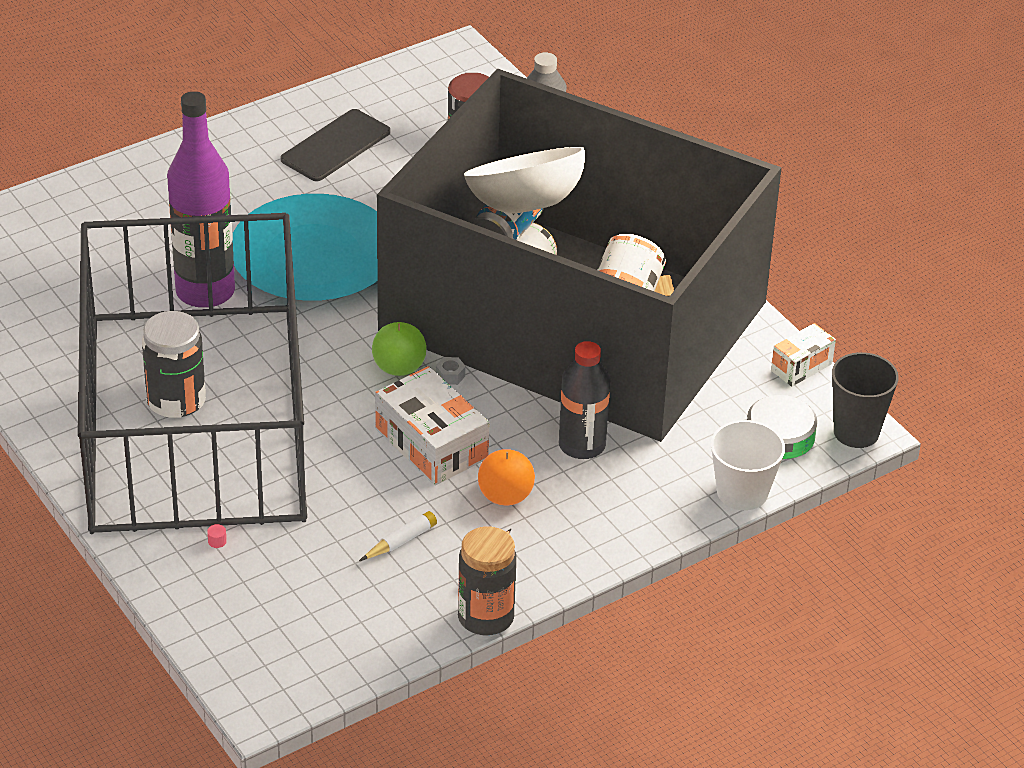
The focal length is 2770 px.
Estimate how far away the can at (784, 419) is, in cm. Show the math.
Actual size ~ 8.7 cm
Opposite edges: (764, 397), (810, 448)
Size in the image = sqrt((810 - 764)**2 + (448 - 397)**2) = 69 px
Distance from the camera = focal length * actual size / size in the image = 2770 * 8.7 / 69 = 349.3 cm
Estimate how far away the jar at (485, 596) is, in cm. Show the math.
Actual size ~ 12.6 cm
Opposite edges: (484, 634), (489, 527)
Size in the image = sqrt((489 - 484)**2 + (634 - 527)**2) = 107 px
Distance from the camera = focal length * actual size / size in the image = 2770 * 12.6 / 107 = 326.2 cm
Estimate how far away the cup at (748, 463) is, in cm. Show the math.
Actual size ~ 10.6 cm
Opposite edges: (748, 420), (748, 509)
Size in the image = 509 - 420 = 89 px
Distance from the camera = focal length * actual size / size in the image = 2770 * 10.6 / 89 = 329.9 cm
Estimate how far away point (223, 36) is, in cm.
547.8
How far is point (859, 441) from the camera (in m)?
3.351
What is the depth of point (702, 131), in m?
5.291
